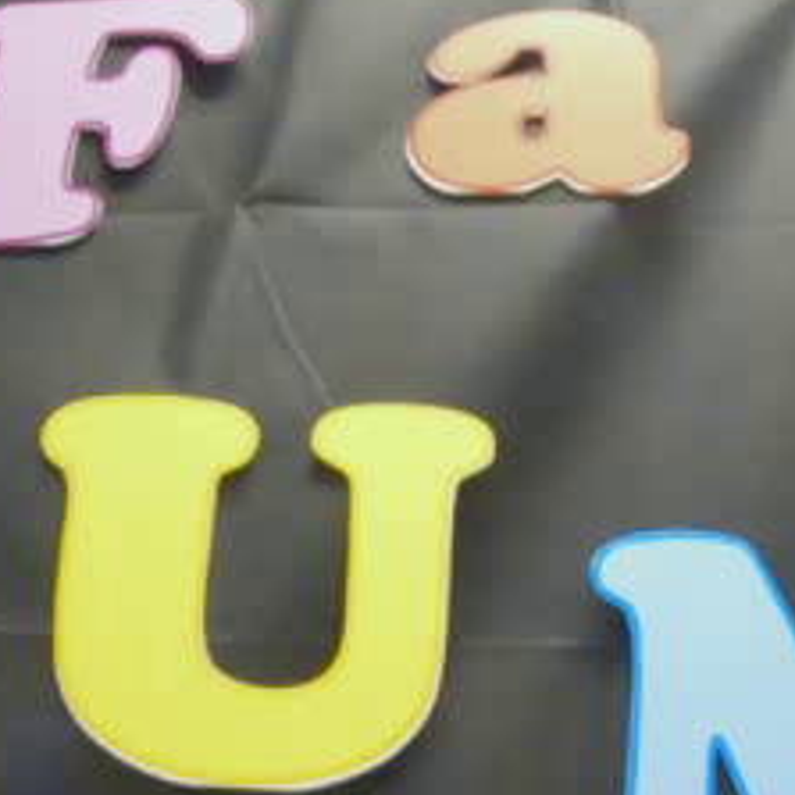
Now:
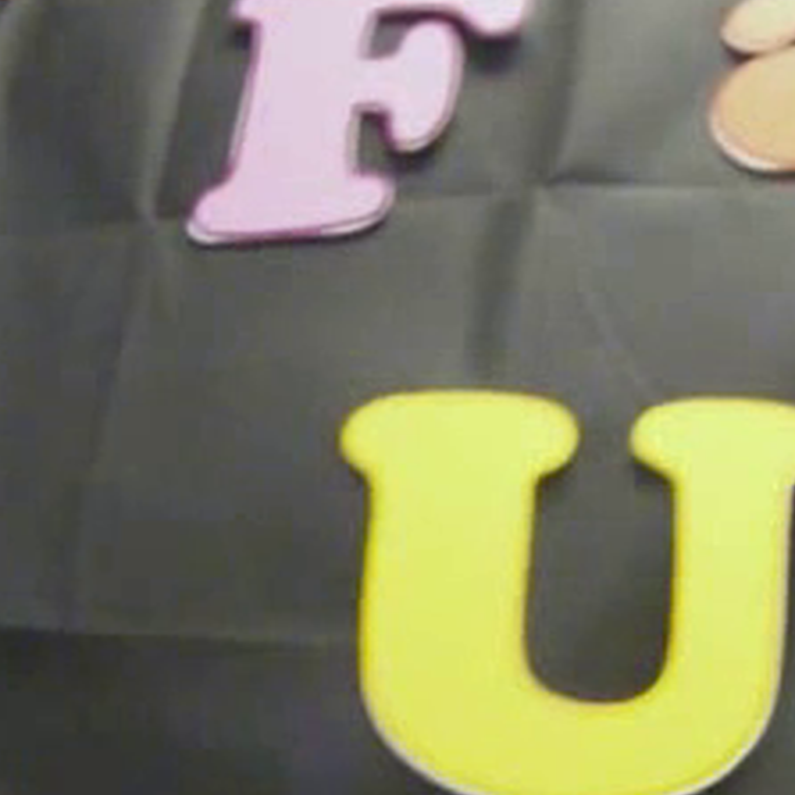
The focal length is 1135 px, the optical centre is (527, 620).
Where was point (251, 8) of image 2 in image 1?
out of view
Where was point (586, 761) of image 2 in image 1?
[264, 741]
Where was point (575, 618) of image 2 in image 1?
[254, 607]
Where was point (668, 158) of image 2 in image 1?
[362, 181]
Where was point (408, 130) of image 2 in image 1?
[124, 148]
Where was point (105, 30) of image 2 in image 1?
out of view
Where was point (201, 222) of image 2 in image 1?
out of view
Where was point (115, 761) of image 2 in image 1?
out of view
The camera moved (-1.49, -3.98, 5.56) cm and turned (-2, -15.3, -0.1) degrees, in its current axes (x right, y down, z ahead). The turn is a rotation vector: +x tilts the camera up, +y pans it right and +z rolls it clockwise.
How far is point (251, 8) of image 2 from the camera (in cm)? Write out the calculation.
Same point in image 1: out of view, so can't triangulate
Estimated depth ≈ 95.3 cm
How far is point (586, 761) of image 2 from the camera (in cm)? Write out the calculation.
Same point in image 1: (264, 741)
Lens distortion: too large to triangulate
Estimated depth ≈ 80.7 cm
